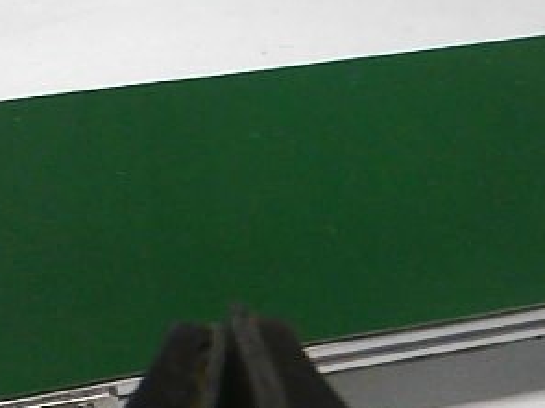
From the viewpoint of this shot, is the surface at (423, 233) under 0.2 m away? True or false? false
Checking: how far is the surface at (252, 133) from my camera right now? 0.407 m
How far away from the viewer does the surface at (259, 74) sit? 0.432 m
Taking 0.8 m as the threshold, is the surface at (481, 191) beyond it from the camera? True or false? false
